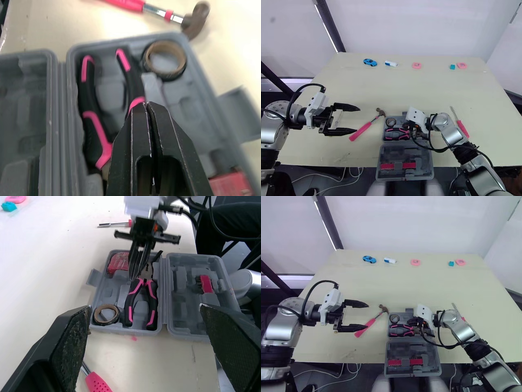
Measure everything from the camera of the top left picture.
- Is the camera closer to the spot at pixel x=158, y=18 than to the spot at pixel x=146, y=93?
(1) Yes
(2) No
- 2
- Tell me the distance from the viewpoint to the pliers at pixel x=92, y=122.
(1) 120 millimetres
(2) 240 millimetres
- 1
- Find the distance between the pliers at pixel x=92, y=122 and the spot at pixel x=218, y=158.
(1) 22 millimetres
(2) 205 millimetres
(3) 98 millimetres
(4) 47 millimetres
- 3
- What's the depth of the spot at pixel x=226, y=104 in this frame?
(1) 131 millimetres
(2) 37 millimetres
(3) 69 millimetres
(4) 247 millimetres
- 1
- Quick one: depth of the spot at pixel x=96, y=165?
(1) 232 millimetres
(2) 108 millimetres
- 2
- What's the camera depth reading for the spot at pixel x=11, y=99?
(1) 139 millimetres
(2) 69 millimetres
- 1
- Give me the range from the camera to the spot at pixel x=34, y=114.
(1) 196 millimetres
(2) 135 millimetres
- 2
